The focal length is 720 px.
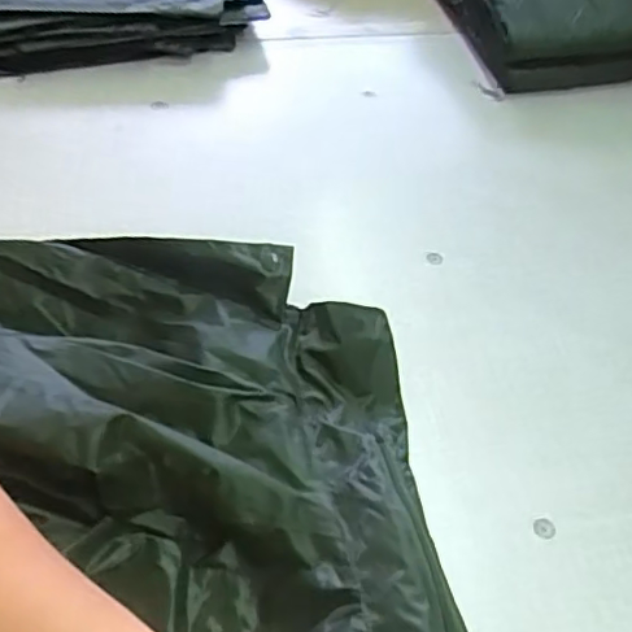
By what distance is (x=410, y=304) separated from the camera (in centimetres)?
59.9

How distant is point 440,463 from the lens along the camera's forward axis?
19.69 inches

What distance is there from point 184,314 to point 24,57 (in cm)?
39.6

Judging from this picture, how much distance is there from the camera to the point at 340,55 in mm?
790

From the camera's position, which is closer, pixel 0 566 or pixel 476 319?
pixel 0 566

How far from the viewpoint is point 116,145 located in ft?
2.372

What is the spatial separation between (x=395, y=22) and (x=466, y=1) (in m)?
0.084

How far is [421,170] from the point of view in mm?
687

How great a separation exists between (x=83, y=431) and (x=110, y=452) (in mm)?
20

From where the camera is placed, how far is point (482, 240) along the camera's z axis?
0.638 metres

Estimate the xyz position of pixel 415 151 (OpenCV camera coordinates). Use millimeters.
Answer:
(96, -159, 702)

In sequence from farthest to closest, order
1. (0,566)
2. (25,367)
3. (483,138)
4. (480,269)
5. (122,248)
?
(483,138), (480,269), (122,248), (25,367), (0,566)

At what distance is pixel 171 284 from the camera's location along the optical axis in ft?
1.816

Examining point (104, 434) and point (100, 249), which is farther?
point (100, 249)

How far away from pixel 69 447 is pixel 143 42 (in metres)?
0.511

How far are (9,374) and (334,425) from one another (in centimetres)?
21.2

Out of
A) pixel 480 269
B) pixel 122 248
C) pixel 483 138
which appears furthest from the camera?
pixel 483 138

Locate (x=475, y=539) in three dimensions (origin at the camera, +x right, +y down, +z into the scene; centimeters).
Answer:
(10.3, 14.5, 47.0)

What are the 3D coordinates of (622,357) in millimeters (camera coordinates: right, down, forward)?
(243, 33, 579)

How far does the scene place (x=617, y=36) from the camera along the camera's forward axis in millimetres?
794

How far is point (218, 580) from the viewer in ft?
1.430

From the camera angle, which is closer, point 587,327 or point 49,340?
point 49,340

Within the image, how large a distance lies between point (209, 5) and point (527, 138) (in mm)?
374
